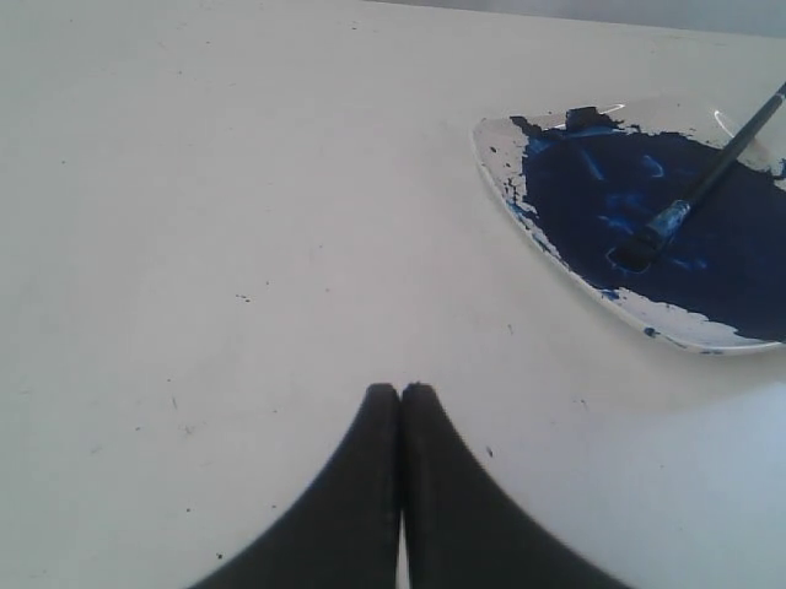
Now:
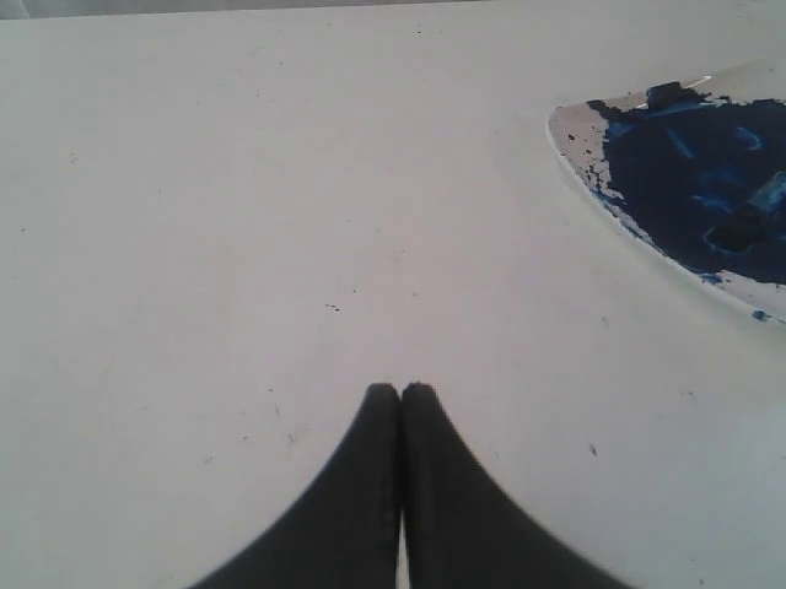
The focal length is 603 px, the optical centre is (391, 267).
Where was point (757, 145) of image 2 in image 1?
[660, 173]
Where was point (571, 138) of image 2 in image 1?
[493, 150]
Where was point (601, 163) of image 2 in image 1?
[518, 177]
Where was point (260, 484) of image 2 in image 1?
[150, 478]
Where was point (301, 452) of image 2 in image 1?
[197, 446]
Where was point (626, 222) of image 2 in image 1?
[537, 236]
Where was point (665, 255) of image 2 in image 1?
[570, 270]
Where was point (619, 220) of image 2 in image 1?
[531, 233]
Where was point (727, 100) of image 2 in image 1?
[637, 128]
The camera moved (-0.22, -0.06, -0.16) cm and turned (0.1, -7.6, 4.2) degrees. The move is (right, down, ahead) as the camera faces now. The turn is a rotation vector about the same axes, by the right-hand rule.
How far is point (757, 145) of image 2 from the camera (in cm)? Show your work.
In image 1: (660, 173)
Lens distortion: small
Without the rotation = (660, 173) rotated by (-0.1, 7.6, -4.2) degrees = (754, 143)
Disparity in x = 754 - 757 = -3 px, too small to triangulate
Depth by eye ~ 41.2 cm
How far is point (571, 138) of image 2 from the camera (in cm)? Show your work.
In image 1: (493, 150)
Lens distortion: small
Without the rotation = (493, 150) rotated by (-0.1, 7.6, -4.2) degrees = (568, 137)
Disparity in x = 568 - 571 = -3 px, too small to triangulate
Depth by eye ~ 41.2 cm
